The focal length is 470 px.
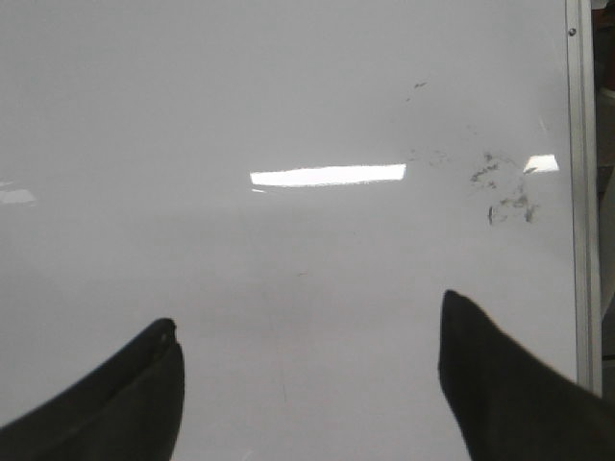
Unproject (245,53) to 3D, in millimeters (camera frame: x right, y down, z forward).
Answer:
(-47, -134, 382)

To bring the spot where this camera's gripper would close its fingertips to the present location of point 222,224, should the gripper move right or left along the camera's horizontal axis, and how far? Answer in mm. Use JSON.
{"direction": "left", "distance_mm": 70}

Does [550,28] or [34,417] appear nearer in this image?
[34,417]

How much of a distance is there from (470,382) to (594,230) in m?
0.359

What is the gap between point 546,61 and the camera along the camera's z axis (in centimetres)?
38.9

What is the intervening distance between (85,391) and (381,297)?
33.0 cm

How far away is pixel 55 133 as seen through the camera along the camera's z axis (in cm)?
37.9

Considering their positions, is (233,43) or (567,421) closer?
(567,421)

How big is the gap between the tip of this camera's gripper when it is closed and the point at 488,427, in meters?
0.042

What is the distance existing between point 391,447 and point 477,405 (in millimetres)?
345

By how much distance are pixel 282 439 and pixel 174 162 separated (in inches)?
9.69

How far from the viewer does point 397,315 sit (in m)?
0.395

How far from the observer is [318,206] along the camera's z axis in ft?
1.275

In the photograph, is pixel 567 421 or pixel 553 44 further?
pixel 553 44

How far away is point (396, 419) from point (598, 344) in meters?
0.180

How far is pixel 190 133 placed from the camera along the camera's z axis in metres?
0.383

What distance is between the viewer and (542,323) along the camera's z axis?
39.8cm

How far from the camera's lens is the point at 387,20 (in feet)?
1.264

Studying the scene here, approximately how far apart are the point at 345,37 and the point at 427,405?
312 mm

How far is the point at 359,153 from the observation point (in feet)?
1.273

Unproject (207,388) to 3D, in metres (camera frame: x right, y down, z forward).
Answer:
(-0.080, 0.140, 0.394)

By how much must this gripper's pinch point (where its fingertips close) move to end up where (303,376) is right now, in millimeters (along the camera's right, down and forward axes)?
(-4, 99, 279)

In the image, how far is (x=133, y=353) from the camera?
0.308 feet

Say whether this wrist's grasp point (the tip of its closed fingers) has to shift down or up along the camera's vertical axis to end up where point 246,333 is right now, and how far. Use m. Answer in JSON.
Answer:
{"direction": "down", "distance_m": 0.063}

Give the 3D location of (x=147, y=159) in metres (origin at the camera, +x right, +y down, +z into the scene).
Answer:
(-0.126, -0.048, 0.383)
